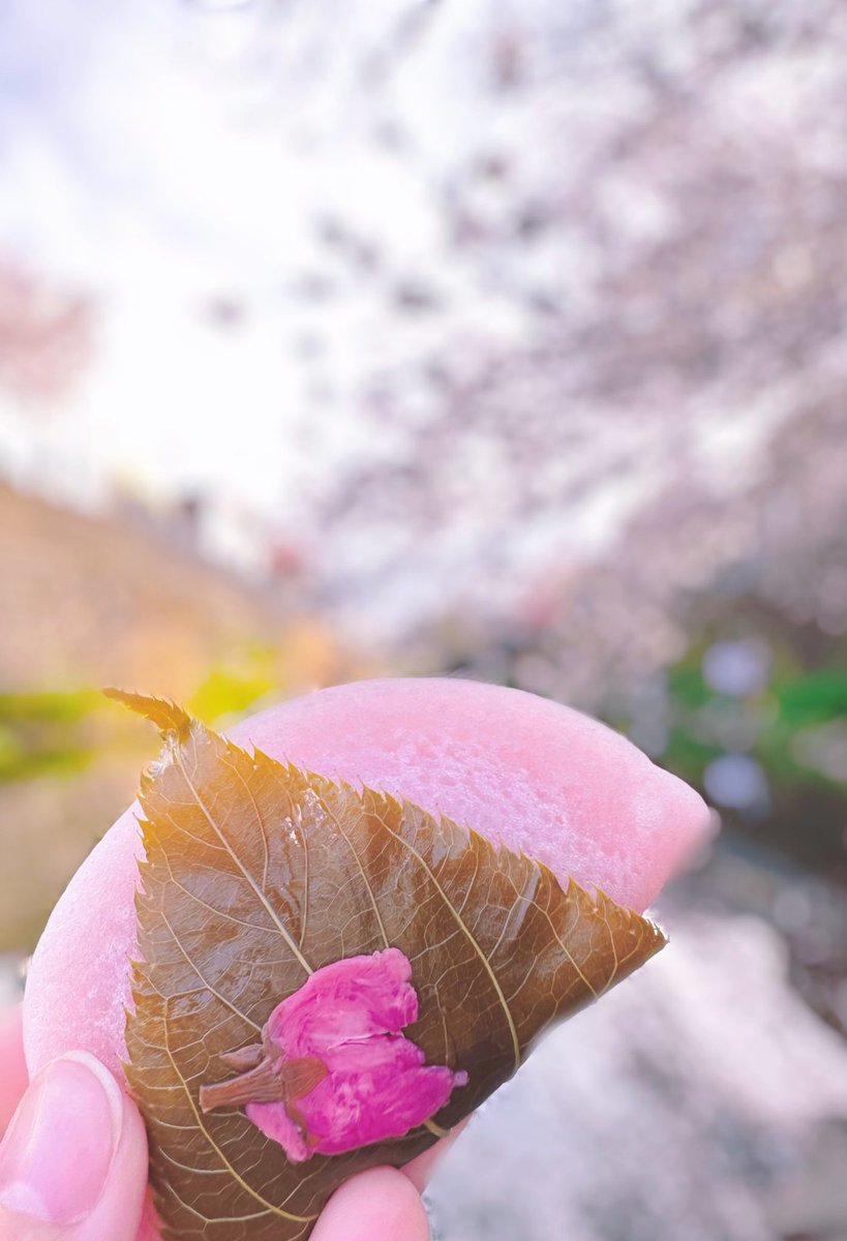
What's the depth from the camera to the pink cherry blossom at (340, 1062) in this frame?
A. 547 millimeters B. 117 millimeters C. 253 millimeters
B.
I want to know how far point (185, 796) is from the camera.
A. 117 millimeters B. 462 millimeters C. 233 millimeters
A.
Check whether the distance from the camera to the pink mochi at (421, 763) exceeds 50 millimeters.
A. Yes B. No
A.
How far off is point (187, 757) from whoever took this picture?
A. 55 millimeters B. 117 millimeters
B.
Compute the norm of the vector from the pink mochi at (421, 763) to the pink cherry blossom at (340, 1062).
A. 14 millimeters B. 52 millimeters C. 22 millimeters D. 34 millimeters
D.
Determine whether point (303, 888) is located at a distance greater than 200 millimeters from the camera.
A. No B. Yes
A.
